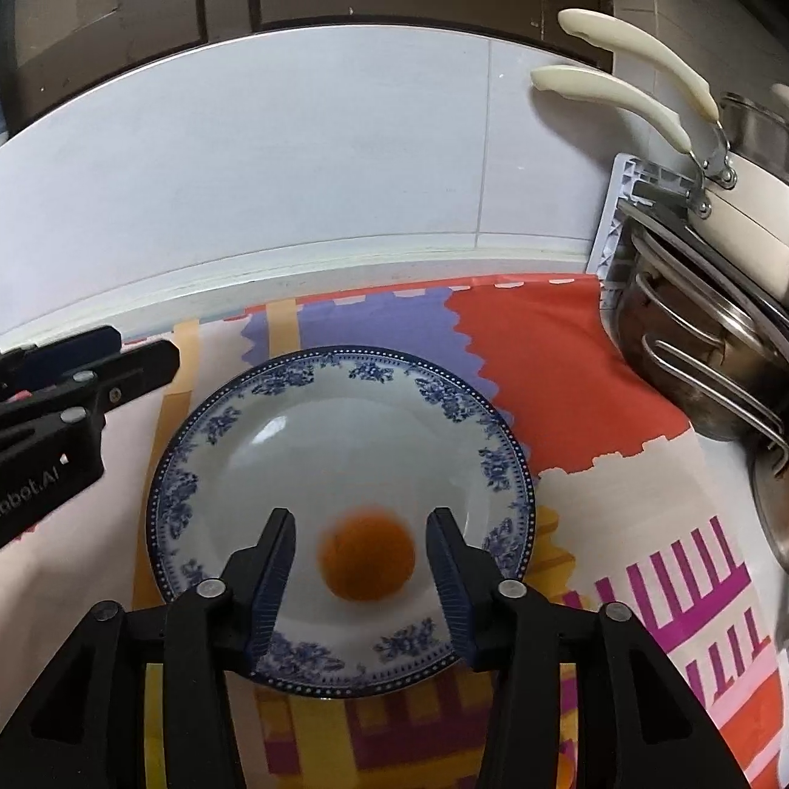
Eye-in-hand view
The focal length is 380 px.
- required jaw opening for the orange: 5 centimetres
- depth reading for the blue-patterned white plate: 26 centimetres
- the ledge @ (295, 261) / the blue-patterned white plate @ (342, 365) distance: 11 centimetres
